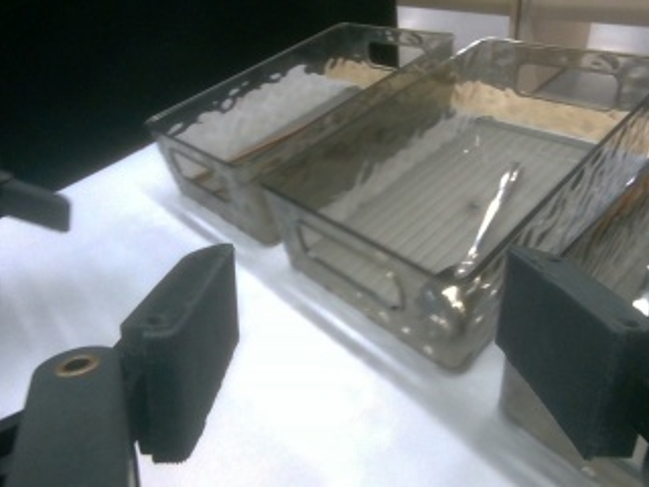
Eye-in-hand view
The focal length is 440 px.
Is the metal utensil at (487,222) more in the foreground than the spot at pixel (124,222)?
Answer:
yes
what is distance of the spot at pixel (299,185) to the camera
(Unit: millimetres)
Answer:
It's roughly 307 mm from the lens.
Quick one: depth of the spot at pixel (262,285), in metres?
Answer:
The depth is 0.324 m.
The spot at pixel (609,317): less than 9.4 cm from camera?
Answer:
yes
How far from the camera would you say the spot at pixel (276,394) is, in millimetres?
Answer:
That's 254 mm.
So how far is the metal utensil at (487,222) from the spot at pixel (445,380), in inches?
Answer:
~5.3 in
